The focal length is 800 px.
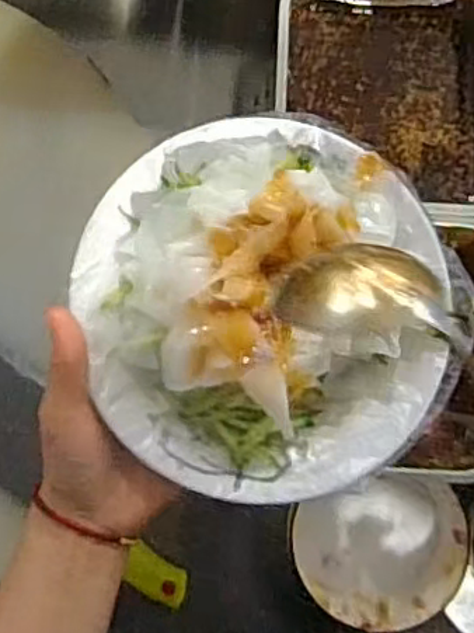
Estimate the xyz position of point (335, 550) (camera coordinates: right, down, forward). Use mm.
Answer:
(64, 157, 588)

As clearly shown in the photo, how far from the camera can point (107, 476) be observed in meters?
0.42

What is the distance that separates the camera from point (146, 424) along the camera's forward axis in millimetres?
412

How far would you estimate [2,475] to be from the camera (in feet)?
1.87

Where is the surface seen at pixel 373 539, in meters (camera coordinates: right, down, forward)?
(0.092, 0.153, 0.604)

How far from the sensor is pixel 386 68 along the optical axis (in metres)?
0.56

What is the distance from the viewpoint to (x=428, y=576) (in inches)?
23.14

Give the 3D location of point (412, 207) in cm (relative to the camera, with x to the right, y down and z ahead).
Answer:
(8.8, -5.8, 42.1)

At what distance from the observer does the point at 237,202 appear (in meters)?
0.38

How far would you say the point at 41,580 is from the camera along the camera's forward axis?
0.42m

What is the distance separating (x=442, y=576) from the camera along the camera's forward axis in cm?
58.0

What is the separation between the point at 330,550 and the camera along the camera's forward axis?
0.58 m
